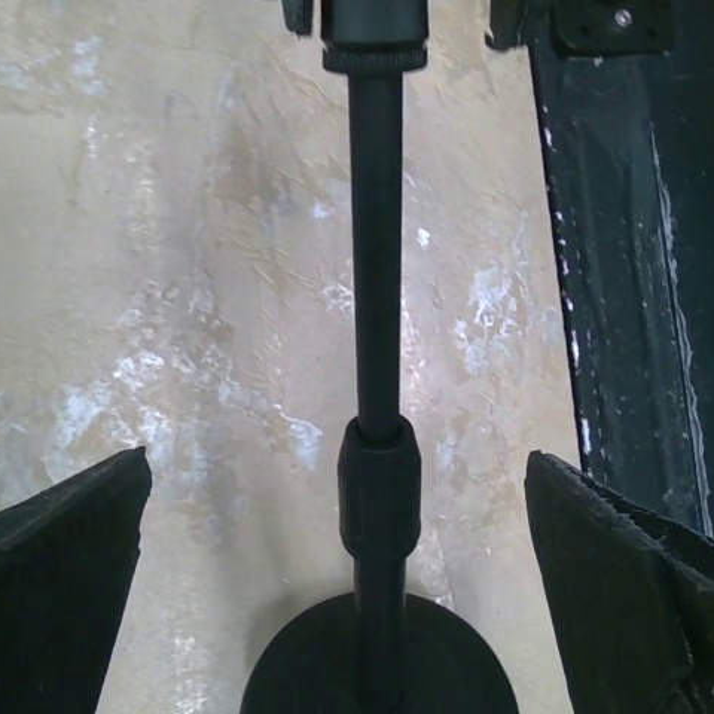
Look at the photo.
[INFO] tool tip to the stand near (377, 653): 9 cm
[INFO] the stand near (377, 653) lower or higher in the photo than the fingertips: lower
